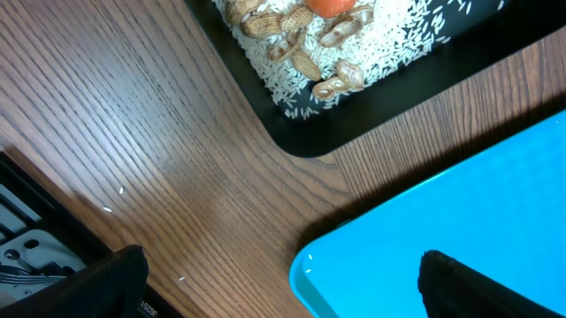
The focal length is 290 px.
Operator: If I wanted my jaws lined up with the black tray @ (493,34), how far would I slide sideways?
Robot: right: 12.6 cm
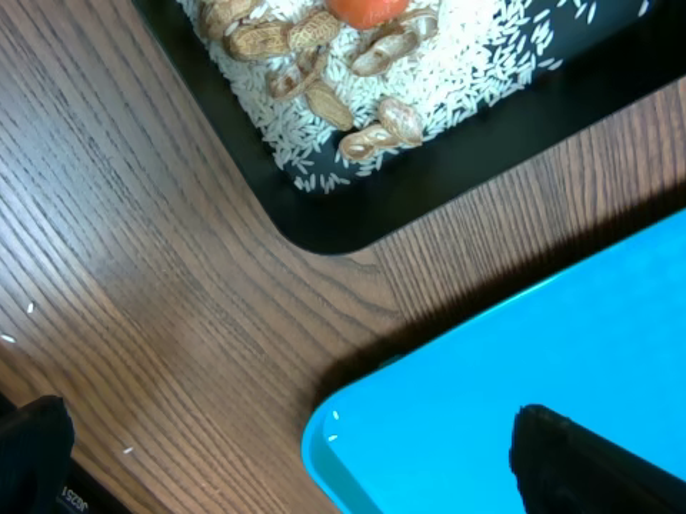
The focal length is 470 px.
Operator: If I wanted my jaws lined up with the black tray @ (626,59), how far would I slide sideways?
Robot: right: 12.4 cm
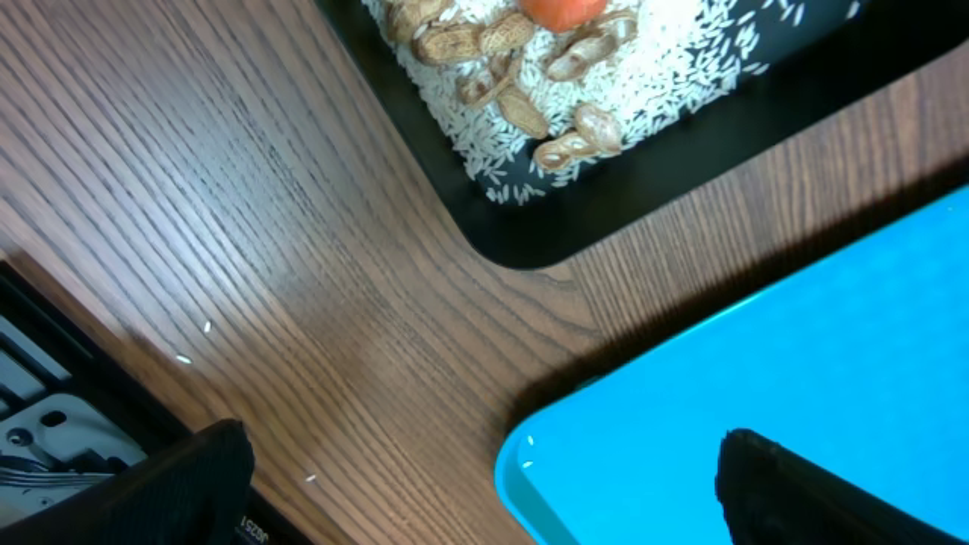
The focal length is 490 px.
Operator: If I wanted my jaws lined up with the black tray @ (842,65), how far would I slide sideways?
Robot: right: 12.4 cm
